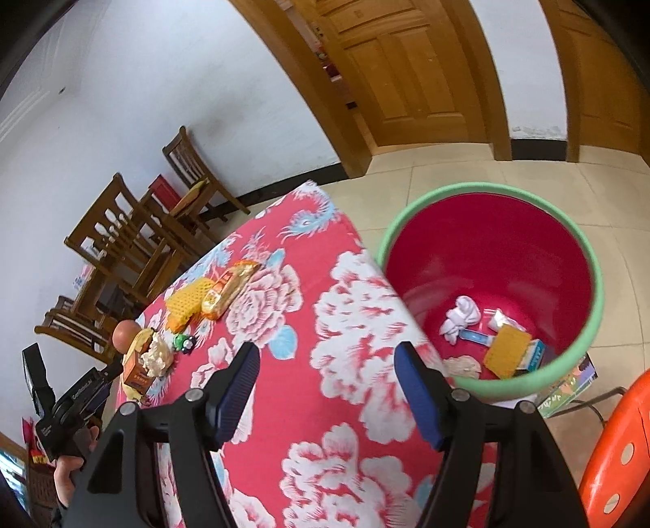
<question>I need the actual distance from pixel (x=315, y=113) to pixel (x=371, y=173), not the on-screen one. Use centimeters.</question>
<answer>49.8 cm</answer>
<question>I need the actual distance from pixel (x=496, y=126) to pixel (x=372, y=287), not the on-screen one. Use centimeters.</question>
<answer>123.1 cm</answer>
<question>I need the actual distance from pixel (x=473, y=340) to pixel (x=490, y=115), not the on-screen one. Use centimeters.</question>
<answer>111.5 cm</answer>
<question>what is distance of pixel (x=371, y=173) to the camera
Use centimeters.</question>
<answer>139.2 cm</answer>
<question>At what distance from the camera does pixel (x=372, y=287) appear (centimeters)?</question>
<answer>22.0 cm</answer>
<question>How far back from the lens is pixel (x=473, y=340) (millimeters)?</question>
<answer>368 mm</answer>
